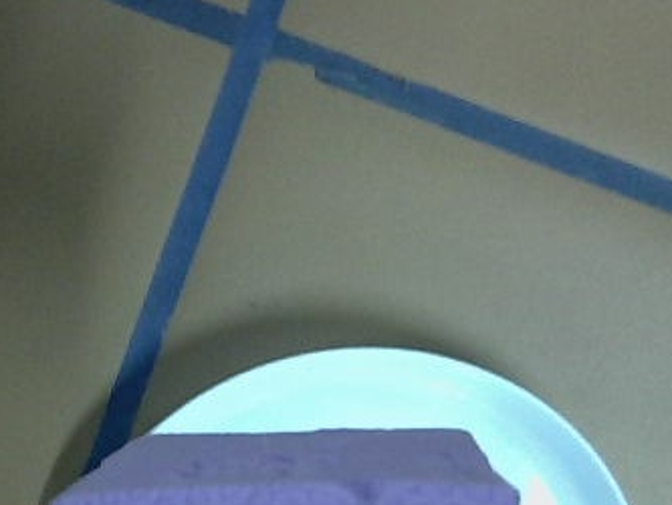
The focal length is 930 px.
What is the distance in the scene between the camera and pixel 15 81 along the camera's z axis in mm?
270

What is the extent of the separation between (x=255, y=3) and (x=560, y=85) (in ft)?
0.311

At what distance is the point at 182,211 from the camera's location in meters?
0.281

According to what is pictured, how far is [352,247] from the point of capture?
291 mm

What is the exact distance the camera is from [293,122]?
11.19 inches

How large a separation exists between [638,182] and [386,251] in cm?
8.1

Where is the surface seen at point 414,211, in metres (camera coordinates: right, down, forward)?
(0.024, -0.012, 0.293)

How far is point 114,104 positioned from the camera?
0.905 feet

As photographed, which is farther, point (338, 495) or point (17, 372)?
point (17, 372)

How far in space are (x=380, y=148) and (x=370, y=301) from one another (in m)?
0.047

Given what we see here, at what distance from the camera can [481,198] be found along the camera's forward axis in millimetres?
296

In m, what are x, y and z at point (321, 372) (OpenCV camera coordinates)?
(-0.004, 0.036, 0.283)

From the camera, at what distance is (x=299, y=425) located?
29.1 centimetres

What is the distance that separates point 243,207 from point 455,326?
3.01 inches

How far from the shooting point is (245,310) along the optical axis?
0.944 ft

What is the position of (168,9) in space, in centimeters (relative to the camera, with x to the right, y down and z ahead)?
(-4.9, -7.1, 27.5)

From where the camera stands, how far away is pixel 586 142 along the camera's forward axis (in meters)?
0.299

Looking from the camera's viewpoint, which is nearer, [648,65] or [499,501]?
[499,501]

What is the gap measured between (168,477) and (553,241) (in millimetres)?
194

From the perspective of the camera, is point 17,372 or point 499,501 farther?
point 17,372

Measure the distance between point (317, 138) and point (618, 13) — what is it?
97 millimetres
